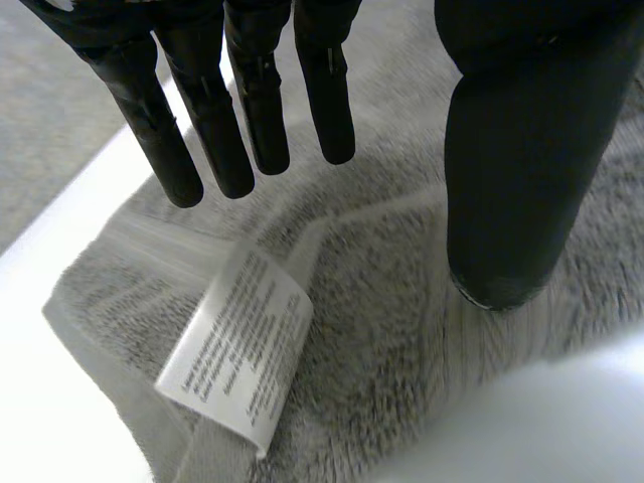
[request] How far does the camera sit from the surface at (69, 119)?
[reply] 56.9 centimetres.
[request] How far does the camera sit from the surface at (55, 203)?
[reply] 55.8 centimetres.
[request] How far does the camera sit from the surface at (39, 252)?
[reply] 46.4 centimetres.
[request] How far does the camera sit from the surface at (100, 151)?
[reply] 60.1 centimetres.
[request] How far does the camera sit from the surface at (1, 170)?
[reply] 53.2 centimetres.
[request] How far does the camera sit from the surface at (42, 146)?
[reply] 55.6 centimetres.
